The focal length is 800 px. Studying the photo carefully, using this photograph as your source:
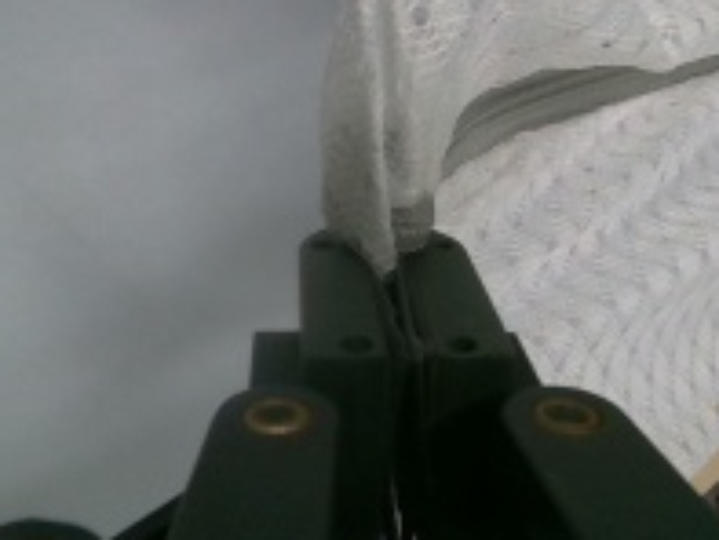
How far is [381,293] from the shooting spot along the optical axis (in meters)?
0.099

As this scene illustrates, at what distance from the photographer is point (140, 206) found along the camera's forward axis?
16.5 centimetres

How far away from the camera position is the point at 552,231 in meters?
0.183

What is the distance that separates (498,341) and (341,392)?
0.057 feet

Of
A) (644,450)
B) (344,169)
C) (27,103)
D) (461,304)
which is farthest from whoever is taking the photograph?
(27,103)

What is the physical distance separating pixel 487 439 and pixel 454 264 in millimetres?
32

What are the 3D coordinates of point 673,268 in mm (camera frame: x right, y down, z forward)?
(76, -1, 199)

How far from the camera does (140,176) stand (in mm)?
165

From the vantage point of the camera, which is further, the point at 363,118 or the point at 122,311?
the point at 122,311

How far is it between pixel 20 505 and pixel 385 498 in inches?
3.98

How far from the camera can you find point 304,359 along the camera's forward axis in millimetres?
81

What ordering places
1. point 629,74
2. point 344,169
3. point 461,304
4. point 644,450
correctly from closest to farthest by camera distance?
point 644,450, point 461,304, point 344,169, point 629,74

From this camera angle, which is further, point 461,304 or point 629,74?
point 629,74

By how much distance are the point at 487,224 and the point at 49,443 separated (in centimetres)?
10.2

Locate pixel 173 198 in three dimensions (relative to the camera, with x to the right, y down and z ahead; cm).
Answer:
(-4.1, -1.5, 16.9)

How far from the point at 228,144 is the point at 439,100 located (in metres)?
0.068

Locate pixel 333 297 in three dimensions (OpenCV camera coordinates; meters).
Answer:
(-0.003, 0.003, 0.094)

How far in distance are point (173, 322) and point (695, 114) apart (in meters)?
0.140

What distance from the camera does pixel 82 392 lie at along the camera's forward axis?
0.160m

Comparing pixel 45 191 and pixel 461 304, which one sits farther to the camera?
pixel 45 191

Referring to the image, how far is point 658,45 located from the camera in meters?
0.190

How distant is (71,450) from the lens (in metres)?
0.158

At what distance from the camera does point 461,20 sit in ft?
0.399
